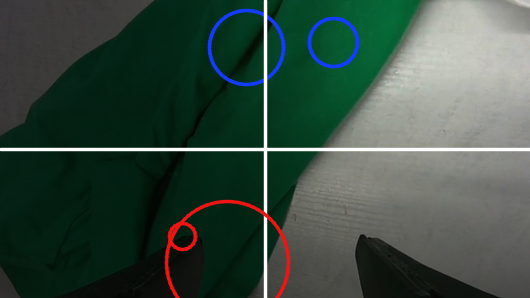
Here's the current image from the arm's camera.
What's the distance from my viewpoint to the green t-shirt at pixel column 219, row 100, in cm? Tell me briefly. About 24.2 cm.
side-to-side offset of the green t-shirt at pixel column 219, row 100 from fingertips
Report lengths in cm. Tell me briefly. About 3.9 cm to the left.
